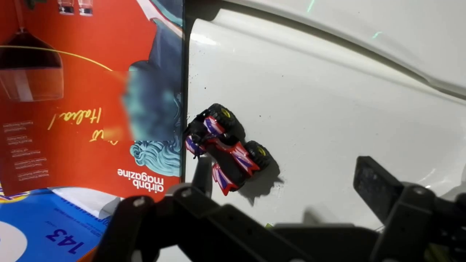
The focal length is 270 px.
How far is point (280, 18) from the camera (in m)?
0.26
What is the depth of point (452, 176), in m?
0.23
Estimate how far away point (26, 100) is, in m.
0.33
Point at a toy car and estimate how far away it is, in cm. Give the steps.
Location: (241, 159)
Opposite edges: (198, 114), (249, 177)
Size in the image = √((249 - 198)² + (177 - 114)²) = 81 px
Real size ≈ 7.6 cm
Depth = focal length · real size / size in the image = 270 · 7.6 / 81 = 25.3 cm
